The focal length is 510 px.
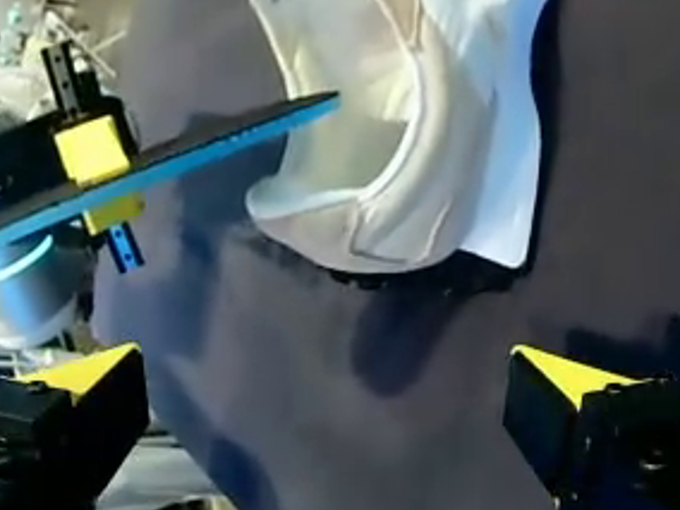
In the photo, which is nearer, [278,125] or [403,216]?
[278,125]

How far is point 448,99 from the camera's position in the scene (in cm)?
17.5

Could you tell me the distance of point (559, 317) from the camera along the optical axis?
0.22m

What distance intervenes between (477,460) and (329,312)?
14.6 centimetres

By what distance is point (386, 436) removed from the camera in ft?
0.98

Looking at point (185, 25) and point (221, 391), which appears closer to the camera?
point (221, 391)

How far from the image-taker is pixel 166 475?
1507 mm

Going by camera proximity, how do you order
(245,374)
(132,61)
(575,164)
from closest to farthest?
(575,164)
(245,374)
(132,61)

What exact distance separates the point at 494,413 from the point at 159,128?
1.872ft

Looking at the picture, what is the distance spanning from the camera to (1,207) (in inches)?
9.66

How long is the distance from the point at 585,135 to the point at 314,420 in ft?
0.86

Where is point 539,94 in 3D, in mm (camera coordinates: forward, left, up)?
(225, -99, 76)

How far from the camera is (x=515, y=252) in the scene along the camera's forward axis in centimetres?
22.2

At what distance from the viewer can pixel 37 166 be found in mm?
247

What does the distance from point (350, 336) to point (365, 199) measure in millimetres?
166

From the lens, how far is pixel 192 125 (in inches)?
21.60

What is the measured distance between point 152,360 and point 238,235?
0.926 ft

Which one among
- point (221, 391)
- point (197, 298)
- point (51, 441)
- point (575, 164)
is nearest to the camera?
point (51, 441)

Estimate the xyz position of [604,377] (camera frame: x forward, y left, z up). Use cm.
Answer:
(9.3, -5.5, -2.7)

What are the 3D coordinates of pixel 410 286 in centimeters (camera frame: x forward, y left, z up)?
(29.0, -4.1, -1.8)

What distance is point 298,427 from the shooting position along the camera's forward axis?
14.58 inches

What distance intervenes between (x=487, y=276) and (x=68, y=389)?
21.0 centimetres

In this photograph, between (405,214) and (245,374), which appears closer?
(405,214)
